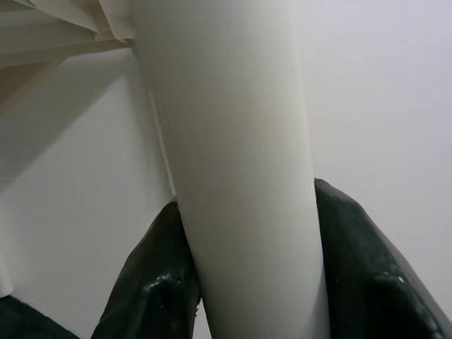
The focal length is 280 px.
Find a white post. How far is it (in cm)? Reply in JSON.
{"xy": [220, 59], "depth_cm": 5.5}
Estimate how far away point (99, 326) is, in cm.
5.7
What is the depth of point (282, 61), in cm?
5.9
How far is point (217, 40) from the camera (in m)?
0.055
